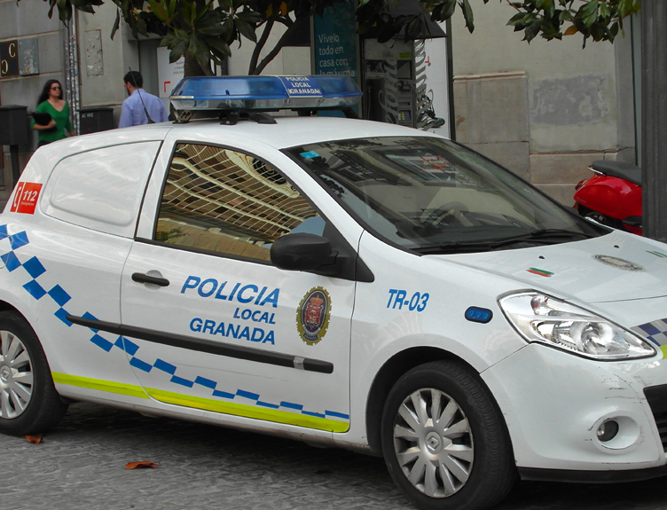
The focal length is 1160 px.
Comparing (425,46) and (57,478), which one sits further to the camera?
(425,46)

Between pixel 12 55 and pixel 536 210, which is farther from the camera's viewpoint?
pixel 12 55

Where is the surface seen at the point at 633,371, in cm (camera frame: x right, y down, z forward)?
(109, 42, 417)

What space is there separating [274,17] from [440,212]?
395 centimetres

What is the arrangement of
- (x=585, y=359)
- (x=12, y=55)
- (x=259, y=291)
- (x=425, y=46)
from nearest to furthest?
(x=585, y=359)
(x=259, y=291)
(x=425, y=46)
(x=12, y=55)

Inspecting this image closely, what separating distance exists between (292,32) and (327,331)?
499 cm

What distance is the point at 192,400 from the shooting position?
17.4 feet

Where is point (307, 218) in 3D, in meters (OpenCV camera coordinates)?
(-0.11, -0.16, 4.99)

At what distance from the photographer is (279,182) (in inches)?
204

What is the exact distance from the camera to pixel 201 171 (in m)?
5.49

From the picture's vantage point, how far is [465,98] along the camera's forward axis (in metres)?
14.1

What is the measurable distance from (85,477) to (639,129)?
9379 millimetres

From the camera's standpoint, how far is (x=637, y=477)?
14.0ft

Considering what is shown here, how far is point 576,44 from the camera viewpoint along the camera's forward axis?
1320 cm

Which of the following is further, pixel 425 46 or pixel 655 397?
pixel 425 46

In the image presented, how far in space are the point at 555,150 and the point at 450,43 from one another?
215 centimetres

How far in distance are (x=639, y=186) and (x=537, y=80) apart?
286 centimetres

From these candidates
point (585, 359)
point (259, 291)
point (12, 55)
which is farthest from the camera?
point (12, 55)

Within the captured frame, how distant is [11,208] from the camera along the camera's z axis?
631 centimetres

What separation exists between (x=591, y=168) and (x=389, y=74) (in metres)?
2.72

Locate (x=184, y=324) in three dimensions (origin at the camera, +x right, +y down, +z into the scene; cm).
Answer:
(-67, 31, 525)

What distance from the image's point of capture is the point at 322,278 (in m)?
4.83

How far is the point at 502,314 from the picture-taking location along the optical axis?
4312 millimetres
